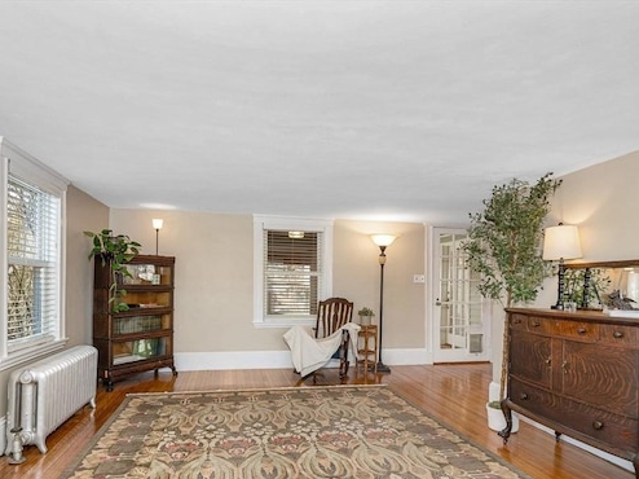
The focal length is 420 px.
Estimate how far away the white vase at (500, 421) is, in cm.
348.6
